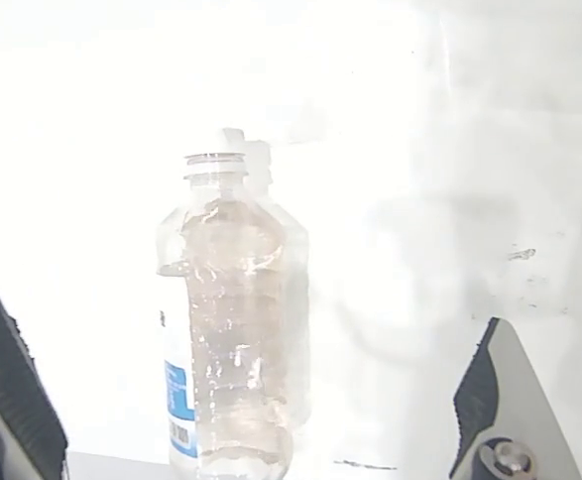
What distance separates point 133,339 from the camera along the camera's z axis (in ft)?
0.925

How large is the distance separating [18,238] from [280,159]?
172 millimetres

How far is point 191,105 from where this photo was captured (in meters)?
0.263

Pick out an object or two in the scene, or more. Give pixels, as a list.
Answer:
- clear uncapped plastic bottle [228, 357]

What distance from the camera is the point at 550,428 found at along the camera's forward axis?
0.319 feet

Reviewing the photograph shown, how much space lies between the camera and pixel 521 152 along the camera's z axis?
0.808 feet

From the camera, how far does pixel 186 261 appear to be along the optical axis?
0.222m

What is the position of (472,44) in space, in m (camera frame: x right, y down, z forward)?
(0.086, -0.093, 0.244)

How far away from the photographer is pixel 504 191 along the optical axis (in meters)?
0.249

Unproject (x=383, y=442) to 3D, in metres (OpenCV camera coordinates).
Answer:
(0.055, 0.119, 0.270)

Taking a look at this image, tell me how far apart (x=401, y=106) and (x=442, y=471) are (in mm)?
204

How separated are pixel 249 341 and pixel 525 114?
0.572 ft

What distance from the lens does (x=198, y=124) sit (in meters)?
0.263

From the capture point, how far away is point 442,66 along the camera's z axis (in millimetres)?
246

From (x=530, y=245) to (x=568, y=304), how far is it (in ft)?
0.122
